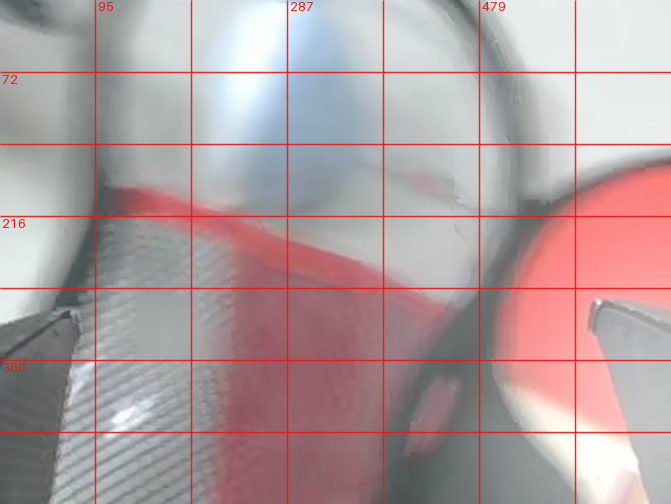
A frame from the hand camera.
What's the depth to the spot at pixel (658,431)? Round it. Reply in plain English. Its depth is about 9 centimetres.
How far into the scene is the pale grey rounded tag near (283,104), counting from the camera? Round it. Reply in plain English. Estimated at 29 centimetres.
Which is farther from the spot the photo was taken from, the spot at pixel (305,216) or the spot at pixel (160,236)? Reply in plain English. Looks like the spot at pixel (305,216).
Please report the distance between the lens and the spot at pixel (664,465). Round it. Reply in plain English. Maybe 9 centimetres.
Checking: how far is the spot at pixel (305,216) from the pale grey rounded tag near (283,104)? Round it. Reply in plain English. Looks like 6 centimetres.
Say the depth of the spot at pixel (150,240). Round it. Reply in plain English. 26 centimetres or so.
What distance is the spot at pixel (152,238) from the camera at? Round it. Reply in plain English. 26 centimetres or so.
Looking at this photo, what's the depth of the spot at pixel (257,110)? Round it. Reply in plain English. The camera is 29 centimetres from the spot at pixel (257,110).
